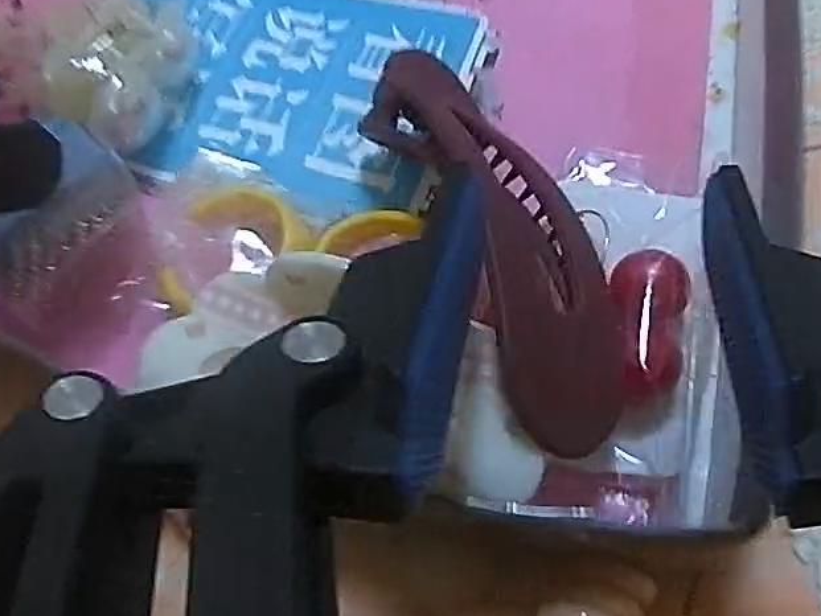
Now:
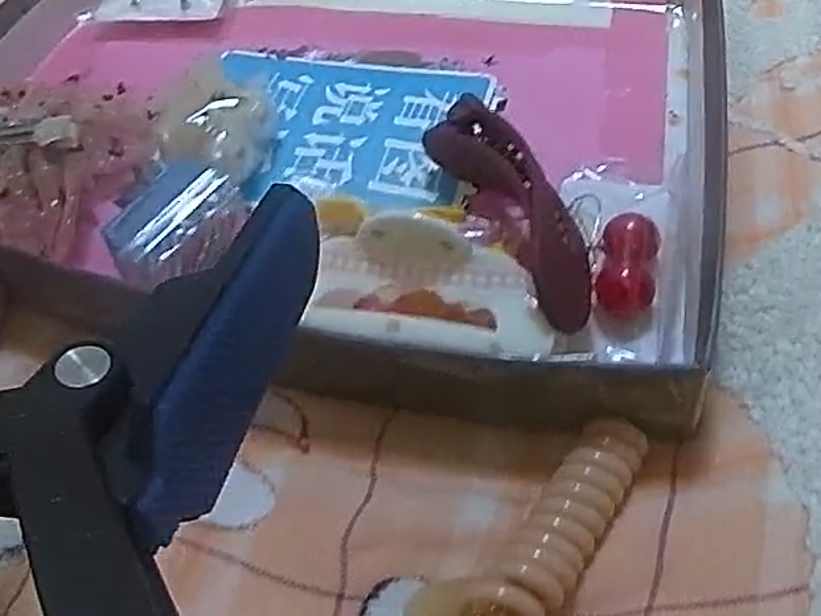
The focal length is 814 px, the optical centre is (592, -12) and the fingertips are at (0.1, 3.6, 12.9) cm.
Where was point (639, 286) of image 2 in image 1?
[659, 362]
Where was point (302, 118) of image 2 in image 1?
[231, 55]
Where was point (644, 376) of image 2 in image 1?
[652, 536]
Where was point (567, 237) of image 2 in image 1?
[556, 283]
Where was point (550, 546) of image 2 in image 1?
out of view
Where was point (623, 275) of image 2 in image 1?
[637, 346]
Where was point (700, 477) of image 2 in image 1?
out of view
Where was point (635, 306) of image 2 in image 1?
[652, 388]
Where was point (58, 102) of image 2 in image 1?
out of view
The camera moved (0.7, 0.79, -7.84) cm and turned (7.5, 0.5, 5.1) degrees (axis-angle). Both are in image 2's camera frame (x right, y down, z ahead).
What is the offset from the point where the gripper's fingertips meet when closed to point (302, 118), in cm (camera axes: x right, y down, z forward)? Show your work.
Match in image 1: (231, 55)
Lens distortion: large, but it has little effect on this depth
Corrected for the turn = (231, 55) rotated by (-7.5, -0.5, -5.1) degrees = (227, 198)
Parallax in y = 198 - 118 = 80 px
Pixels from centre = 198 - (-12) = 210 px
Depth = (focal length * move down - pixels from centre * move ahead) / parallax = (814 * 0.79 - 210 * (-7.84)) / 80 = (643.06 - (-1646.4)) / 80 = 2289.46 / 80 = 28.6 cm
Right of the camera ~ -10.8 cm
Down from the camera ~ 4.8 cm
Offset = (right, down, depth) - fingertips = (-10.8, 4.8, 28.6) - (0.1, 3.6, 12.9) = (-10.9, 1.2, 15.7) cm
Between the fingers? no
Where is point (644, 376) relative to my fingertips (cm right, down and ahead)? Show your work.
Match in image 1: (652, 536)
Lens distortion: too large to triangulate
Estimated depth ~ 17.0 cm
Right of the camera ~ 1.2 cm
Down from the camera ~ 8.8 cm
Offset = (right, down, depth) - fingertips = (1.2, 8.8, 17.0) - (0.1, 3.6, 12.9) = (1.1, 5.2, 4.1) cm
Between the fingers? no
